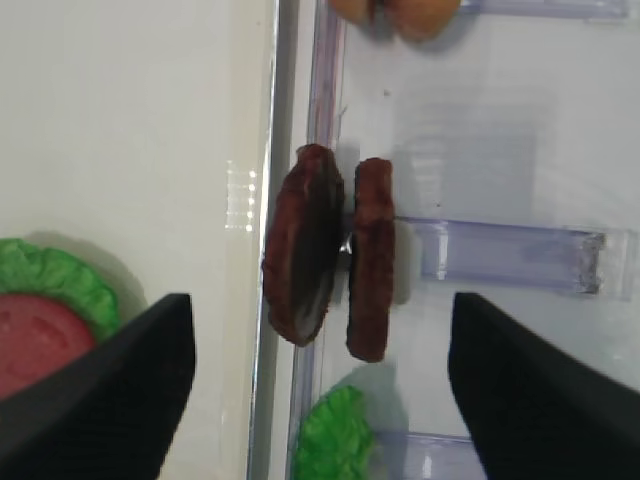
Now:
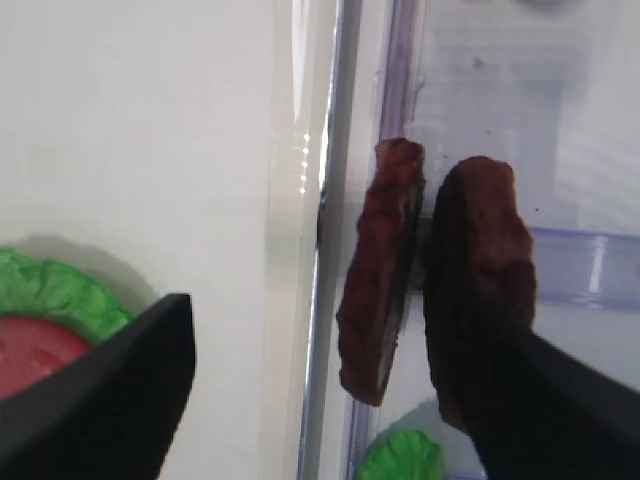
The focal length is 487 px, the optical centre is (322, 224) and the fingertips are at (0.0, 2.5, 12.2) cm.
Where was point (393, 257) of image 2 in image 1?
[298, 220]
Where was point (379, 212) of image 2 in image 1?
[290, 191]
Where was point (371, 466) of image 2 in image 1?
[313, 420]
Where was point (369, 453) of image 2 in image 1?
[312, 411]
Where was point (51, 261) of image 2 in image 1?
[50, 248]
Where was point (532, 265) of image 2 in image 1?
[392, 223]
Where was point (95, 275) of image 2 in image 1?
[84, 259]
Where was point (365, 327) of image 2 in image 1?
[278, 269]
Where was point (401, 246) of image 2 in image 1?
[306, 215]
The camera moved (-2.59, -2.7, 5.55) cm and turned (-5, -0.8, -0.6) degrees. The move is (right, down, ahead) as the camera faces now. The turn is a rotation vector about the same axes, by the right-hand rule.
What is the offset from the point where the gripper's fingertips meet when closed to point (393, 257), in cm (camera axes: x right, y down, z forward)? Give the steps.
Same point in image 1: (298, 220)
Lens distortion: small
With the camera's turn undone = (298, 220) rotated by (5, 0.8, 0.6) degrees = (305, 177)
Disparity in x = 305 - 393 = -88 px
Pixels from centre = 305 - 322 = -17 px
Depth = (focal length * move right - pixels from centre * move ahead) / disparity = (487 * (-2.59) - (-17) * 5.55) / (-88) = (-1261.33 - (-94.35)) / (-88) = -1166.98 / (-88) = 13.3 cm
Right of the camera = (x - centre x) * depth / focal length = (393 - 322) * 13.3 / 487 = 1.9 cm
Down from the camera = (y - centre y) * depth / focal length = (257 - 224) * 13.3 / 487 = 0.9 cm
Offset = (right, down, depth) - fingertips = (1.9, 0.9, 13.3) - (0.0, 2.5, 12.2) = (1.9, -1.6, 1.1) cm
Between the fingers? no
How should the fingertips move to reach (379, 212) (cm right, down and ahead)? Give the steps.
Same point in image 1: (290, 191)
Lens distortion: small
With the camera's turn undone = (290, 191) rotated by (5, 0.8, 0.6) degrees = (297, 148)
Disparity in x = 297 - 379 = -82 px
Pixels from centre = 297 - 322 = -25 px
Depth = (focal length * move right - pixels from centre * move ahead) / disparity = (487 * (-2.59) - (-25) * 5.55) / (-82) = (-1261.33 - (-138.75)) / (-82) = -1122.58 / (-82) = 13.7 cm
Right of the camera = (x - centre x) * depth / focal length = (379 - 322) * 13.7 / 487 = 1.6 cm
Down from the camera = (y - centre y) * depth / focal length = (212 - 224) * 13.7 / 487 = -0.3 cm
Offset = (right, down, depth) - fingertips = (1.6, -0.3, 13.7) - (0.0, 2.5, 12.2) = (1.6, -2.8, 1.5) cm
Between the fingers? no
